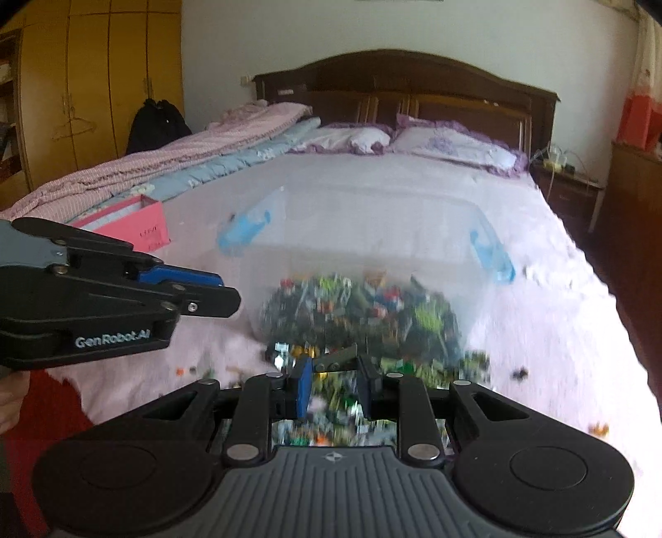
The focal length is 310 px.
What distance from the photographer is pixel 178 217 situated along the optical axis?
29.53 inches

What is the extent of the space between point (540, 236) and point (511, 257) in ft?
0.711

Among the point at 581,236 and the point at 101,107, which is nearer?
the point at 581,236

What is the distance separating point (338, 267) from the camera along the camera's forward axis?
269 millimetres

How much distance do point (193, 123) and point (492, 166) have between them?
8.425 ft

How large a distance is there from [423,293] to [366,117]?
1845 mm

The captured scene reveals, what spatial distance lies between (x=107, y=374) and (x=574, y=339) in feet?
2.073

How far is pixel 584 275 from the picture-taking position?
1.631 feet

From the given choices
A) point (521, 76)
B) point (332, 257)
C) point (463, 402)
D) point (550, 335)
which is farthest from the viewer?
point (521, 76)

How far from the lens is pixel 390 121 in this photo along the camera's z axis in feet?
5.586

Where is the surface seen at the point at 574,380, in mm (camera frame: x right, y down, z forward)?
(296, 112, 282)

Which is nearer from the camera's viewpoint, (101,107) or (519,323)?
(519,323)

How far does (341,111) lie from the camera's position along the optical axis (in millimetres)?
1781

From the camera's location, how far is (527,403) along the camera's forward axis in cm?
27.0

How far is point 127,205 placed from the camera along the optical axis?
0.618m

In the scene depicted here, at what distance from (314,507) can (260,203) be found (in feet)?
1.178

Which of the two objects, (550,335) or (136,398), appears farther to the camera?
(550,335)

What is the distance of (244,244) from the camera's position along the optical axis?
0.273m

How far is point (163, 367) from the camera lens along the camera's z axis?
1.045 feet

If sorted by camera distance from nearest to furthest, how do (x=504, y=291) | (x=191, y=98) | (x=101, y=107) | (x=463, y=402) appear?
(x=463, y=402) < (x=504, y=291) < (x=101, y=107) < (x=191, y=98)

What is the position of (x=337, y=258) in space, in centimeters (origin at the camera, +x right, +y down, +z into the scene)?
(0.3, -2.6, 26.0)

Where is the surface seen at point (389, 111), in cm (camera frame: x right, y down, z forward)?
(34.6, -111.3, 168.5)

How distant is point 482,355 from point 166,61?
3184mm
